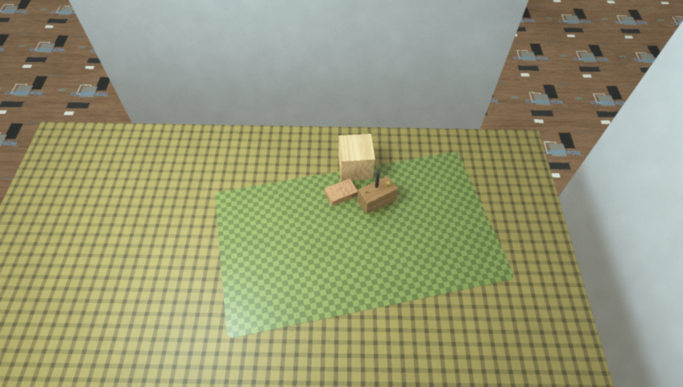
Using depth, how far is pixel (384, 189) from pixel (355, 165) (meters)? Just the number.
0.074
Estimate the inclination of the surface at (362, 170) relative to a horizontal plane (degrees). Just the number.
90
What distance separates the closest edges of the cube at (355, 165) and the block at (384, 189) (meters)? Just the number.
0.030
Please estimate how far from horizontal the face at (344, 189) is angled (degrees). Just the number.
0
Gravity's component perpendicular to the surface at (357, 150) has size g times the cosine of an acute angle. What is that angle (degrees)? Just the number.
0
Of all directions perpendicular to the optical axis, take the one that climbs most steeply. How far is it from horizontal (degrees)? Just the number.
34
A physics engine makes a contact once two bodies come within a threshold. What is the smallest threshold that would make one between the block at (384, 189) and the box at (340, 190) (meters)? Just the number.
0.009
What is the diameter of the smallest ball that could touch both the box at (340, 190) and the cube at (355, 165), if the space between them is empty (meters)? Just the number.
0.006
